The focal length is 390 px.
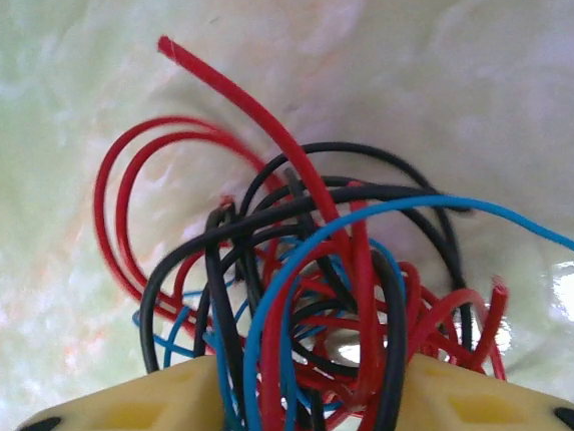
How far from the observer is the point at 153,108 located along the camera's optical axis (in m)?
0.153

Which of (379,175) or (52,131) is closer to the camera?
(379,175)

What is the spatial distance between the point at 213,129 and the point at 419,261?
8.8 cm

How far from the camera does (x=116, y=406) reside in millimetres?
69

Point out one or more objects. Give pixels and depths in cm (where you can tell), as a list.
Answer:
- red wire [231,93]
- cables [307,279]
- blue wire [501,210]
- black wire [379,152]
- table [66,178]: 17.2 cm

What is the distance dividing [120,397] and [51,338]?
0.149m

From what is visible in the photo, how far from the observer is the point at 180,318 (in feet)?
0.515

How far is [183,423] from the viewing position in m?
0.063

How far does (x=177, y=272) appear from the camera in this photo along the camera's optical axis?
0.164 m

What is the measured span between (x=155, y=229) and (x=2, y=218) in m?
0.084

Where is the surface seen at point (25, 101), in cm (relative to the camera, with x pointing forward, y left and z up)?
(17.0, 11.3, 4.9)

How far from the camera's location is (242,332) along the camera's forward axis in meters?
0.158

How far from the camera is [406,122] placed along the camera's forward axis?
12.7cm

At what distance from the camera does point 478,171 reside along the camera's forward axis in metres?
0.123

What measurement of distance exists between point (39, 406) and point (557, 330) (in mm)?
239

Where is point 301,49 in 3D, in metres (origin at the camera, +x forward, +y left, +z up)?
(0.133, -0.005, 0.056)

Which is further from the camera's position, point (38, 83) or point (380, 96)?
point (38, 83)
